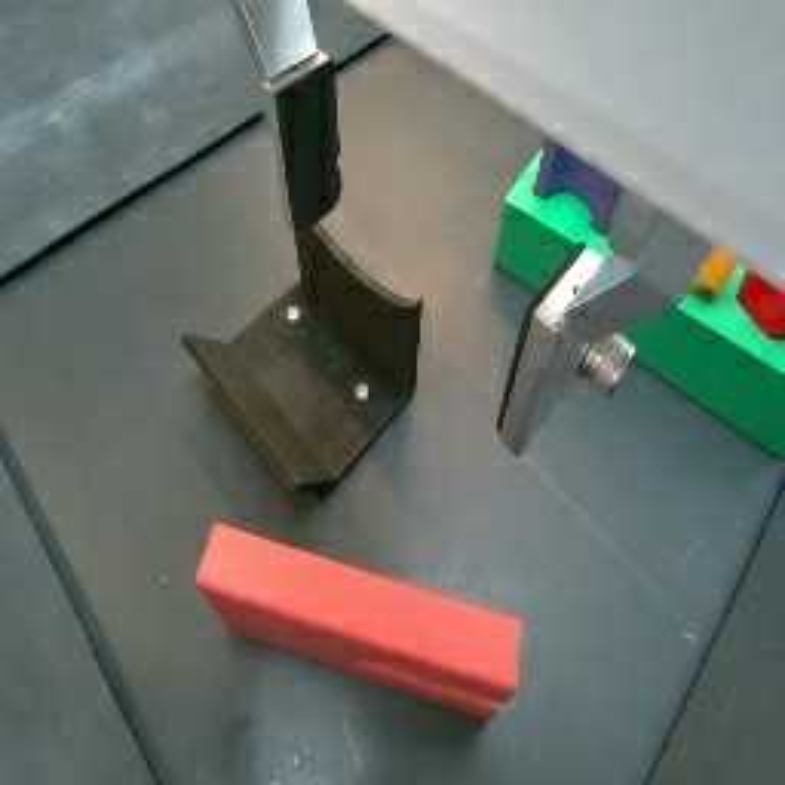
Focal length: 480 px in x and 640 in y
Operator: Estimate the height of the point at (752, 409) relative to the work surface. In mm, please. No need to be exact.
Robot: 20
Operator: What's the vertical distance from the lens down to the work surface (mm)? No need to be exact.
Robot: 285
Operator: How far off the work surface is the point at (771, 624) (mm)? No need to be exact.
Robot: 24
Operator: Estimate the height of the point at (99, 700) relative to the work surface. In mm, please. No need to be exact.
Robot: 15
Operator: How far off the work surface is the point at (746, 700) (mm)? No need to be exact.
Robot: 26
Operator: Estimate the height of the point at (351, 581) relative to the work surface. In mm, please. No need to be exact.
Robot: 63
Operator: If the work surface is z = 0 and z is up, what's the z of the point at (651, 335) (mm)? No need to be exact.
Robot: 23
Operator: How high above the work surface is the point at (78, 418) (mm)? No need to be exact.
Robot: 0
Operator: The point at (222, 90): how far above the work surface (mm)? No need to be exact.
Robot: 28
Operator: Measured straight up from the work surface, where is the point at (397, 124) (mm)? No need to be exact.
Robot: 0
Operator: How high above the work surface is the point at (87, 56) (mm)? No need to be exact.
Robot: 70
